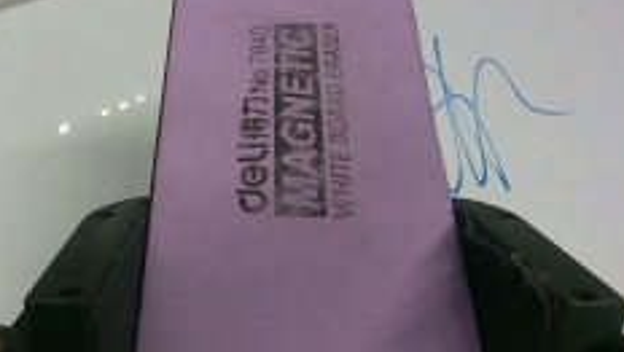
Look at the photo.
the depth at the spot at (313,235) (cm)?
Close to 8.9cm.
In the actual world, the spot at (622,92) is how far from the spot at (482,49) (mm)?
The distance is about 61mm.
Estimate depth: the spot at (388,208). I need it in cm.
About 9.4cm.
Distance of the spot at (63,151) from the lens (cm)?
It's roughly 18.4cm from the lens.
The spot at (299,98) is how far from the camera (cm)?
10.3cm from the camera.
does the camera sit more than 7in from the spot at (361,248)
No
